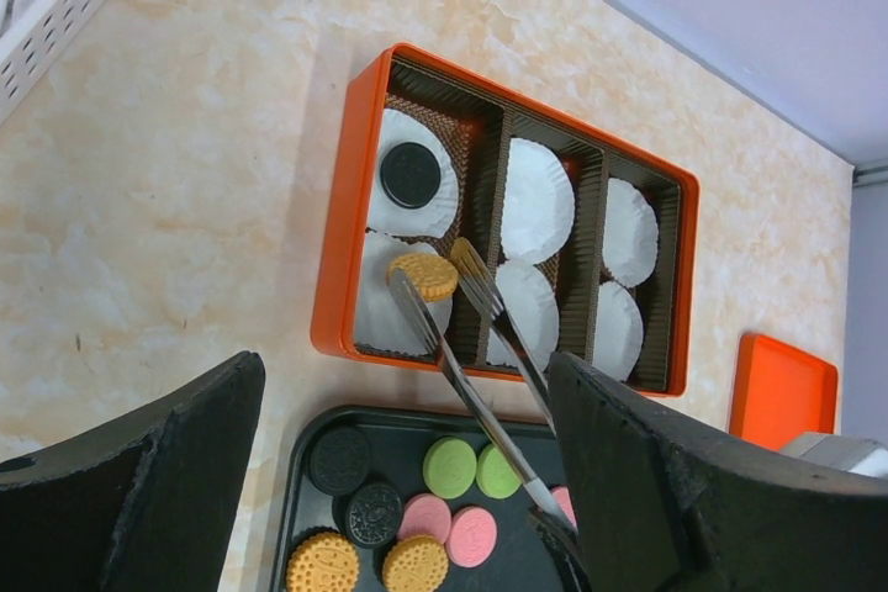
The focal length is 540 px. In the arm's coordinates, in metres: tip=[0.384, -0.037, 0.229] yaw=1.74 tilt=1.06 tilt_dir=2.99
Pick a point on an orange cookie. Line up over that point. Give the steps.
Orange cookie: pixel (422, 275)
Spot straight below the gripper: (238, 356)
Error right in the picture ≈ 0.118 m
Error up in the picture ≈ 0.056 m
Picture right, in the arm's axes = (cos(yaw), sin(yaw)) = (cos(1.74), sin(1.74)) = (-0.168, 0.986)
Picture up, in the arm's axes = (-sin(yaw), cos(yaw)) = (-0.986, -0.168)
Move = error right × picture right + error up × picture up = 0.118 × (-0.168, 0.986) + 0.056 × (-0.986, -0.168) = (-0.075, 0.107) m
Target = tip + move = (0.384, -0.037) + (-0.075, 0.107) = (0.309, 0.070) m
Length of the move = √((-0.075)² + 0.107²) = 0.131 m
Lined up to begin with (within 0.02 m)? 0.131 ≥ 0.02, so no
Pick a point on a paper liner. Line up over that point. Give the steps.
Paper liner: pixel (384, 320)
Spot straight below the gripper: (238, 356)
Error right in the picture ≈ 0.096 m
Error up in the picture ≈ 0.025 m
Picture right, in the arm's axes = (cos(yaw), sin(yaw)) = (cos(1.74), sin(1.74)) = (-0.168, 0.986)
Picture up, in the arm's axes = (-sin(yaw), cos(yaw)) = (-0.986, -0.168)
Move = error right × picture right + error up × picture up = 0.096 × (-0.168, 0.986) + 0.025 × (-0.986, -0.168) = (-0.041, 0.090) m
Target = tip + move = (0.384, -0.037) + (-0.041, 0.090) = (0.343, 0.053) m
Length of the move = √((-0.041)² + 0.090²) = 0.099 m
Lined up to begin with (within 0.02 m)? 0.099 ≥ 0.02, so no
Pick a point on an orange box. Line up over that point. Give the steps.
Orange box: pixel (339, 247)
Spot straight below the gripper: (238, 356)
Error right in the picture ≈ 0.053 m
Error up in the picture ≈ 0.069 m
Picture right, in the arm's axes = (cos(yaw), sin(yaw)) = (cos(1.74), sin(1.74)) = (-0.168, 0.986)
Picture up, in the arm's axes = (-sin(yaw), cos(yaw)) = (-0.986, -0.168)
Move = error right × picture right + error up × picture up = 0.053 × (-0.168, 0.986) + 0.069 × (-0.986, -0.168) = (-0.077, 0.041) m
Target = tip + move = (0.384, -0.037) + (-0.077, 0.041) = (0.307, 0.004) m
Length of the move = √((-0.077)² + 0.041²) = 0.087 m
Lined up to begin with (within 0.02 m)? 0.087 ≥ 0.02, so no
